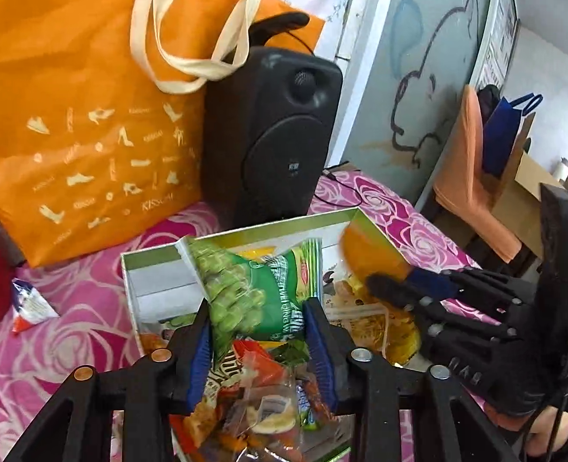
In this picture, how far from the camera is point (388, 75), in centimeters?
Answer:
50.6 cm
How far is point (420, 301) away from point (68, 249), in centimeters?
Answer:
31.2 cm
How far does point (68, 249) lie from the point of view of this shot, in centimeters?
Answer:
21.0 cm
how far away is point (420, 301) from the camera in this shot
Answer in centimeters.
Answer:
14.9 cm
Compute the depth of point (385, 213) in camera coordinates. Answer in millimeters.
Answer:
479 mm
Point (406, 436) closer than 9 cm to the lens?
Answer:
No
